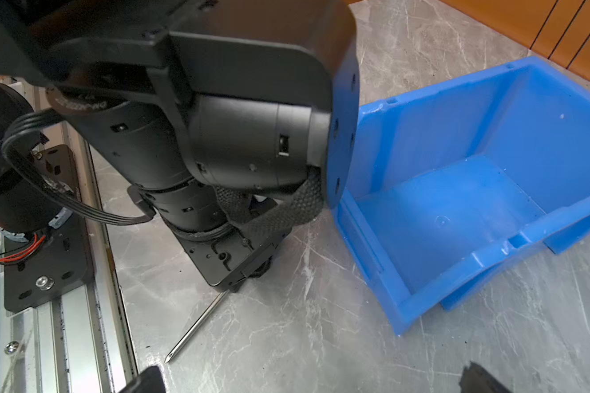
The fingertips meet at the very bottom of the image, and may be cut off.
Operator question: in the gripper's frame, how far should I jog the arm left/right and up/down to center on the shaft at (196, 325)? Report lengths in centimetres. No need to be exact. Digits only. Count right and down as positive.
(-10, 11)

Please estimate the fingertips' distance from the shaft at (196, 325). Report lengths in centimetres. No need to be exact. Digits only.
19

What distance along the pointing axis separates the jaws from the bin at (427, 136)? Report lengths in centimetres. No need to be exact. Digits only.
25

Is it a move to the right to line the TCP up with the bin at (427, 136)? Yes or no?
Yes

